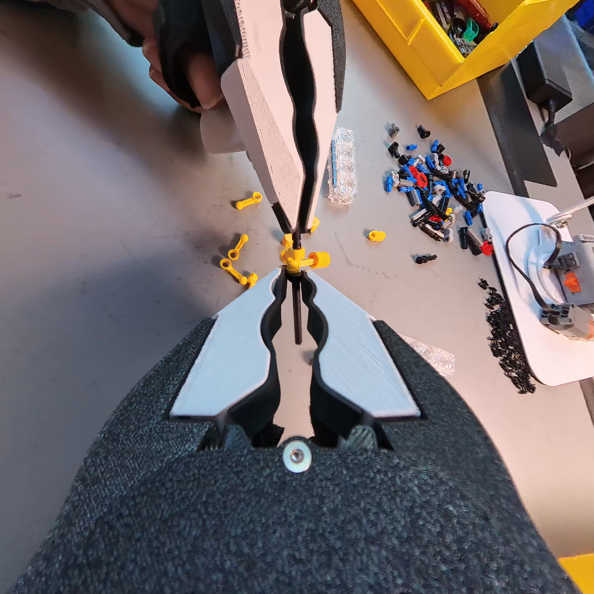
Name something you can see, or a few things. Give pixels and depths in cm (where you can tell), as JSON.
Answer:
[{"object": "yellow bin", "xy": [450, 54], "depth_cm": 26.0}, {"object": "clear plastic block", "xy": [343, 170]}, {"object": "grey bench", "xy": [96, 225], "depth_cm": 15.5}, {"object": "white board", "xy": [527, 289], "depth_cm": 28.0}, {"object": "short black pin", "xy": [426, 258], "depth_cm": 23.5}, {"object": "thin black rod", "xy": [297, 308]}]

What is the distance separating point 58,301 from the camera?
0.139m

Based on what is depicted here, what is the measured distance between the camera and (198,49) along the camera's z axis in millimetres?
101

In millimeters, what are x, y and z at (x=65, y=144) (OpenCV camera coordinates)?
(-149, -98, 161)

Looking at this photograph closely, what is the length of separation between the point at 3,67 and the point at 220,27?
0.185 meters

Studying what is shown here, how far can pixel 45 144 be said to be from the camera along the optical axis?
15.7cm

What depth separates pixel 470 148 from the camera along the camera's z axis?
1.049ft

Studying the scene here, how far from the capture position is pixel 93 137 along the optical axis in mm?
168

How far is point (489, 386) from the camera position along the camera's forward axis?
0.231 m

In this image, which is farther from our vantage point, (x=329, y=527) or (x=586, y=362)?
(x=586, y=362)

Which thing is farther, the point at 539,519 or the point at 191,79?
the point at 539,519

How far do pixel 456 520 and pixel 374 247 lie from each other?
206mm

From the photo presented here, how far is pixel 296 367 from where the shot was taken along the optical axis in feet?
0.577

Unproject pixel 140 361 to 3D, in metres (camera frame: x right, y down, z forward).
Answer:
(-0.092, 0.038, 0.146)

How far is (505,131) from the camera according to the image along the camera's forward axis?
36.2 centimetres

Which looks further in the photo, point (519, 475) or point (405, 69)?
point (405, 69)

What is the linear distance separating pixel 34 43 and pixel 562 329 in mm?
509

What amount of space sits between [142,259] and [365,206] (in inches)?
7.52
